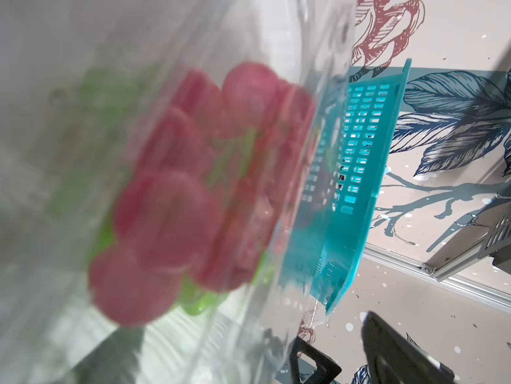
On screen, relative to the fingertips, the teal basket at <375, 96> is higher.
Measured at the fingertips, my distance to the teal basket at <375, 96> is 25.9 centimetres.
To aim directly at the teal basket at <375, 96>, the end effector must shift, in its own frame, up.
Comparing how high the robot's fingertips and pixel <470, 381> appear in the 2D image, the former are higher.
